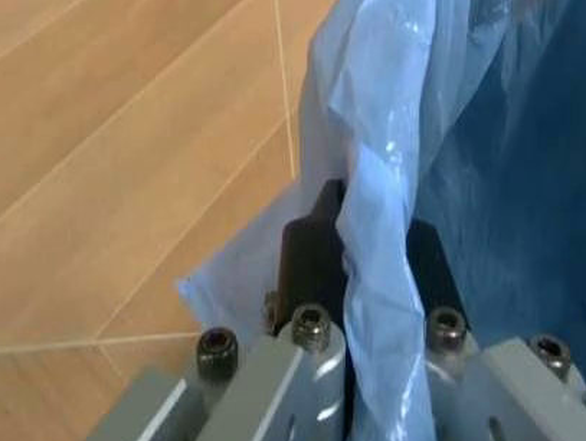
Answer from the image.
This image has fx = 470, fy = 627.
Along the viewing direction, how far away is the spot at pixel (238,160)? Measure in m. The camera is 0.538 meters from the spot at pixel (238,160).
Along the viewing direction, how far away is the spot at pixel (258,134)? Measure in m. Close to 0.556 meters.
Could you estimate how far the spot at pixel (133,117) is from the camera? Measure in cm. Around 54.2 centimeters.
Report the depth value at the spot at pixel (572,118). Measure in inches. That's 7.1 inches.
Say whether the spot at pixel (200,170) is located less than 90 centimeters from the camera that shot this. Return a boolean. true
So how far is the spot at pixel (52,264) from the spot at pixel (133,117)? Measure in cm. 15.2 centimeters or so.
